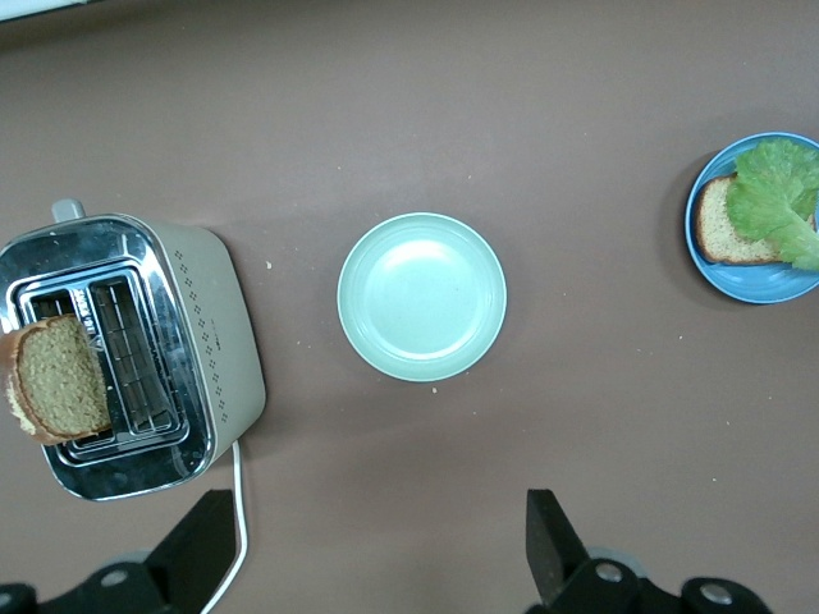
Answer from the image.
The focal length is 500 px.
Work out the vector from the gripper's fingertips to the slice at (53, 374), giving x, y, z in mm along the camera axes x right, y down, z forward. (-290, -11, 244)
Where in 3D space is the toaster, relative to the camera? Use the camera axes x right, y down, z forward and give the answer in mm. (-224, -21, 422)
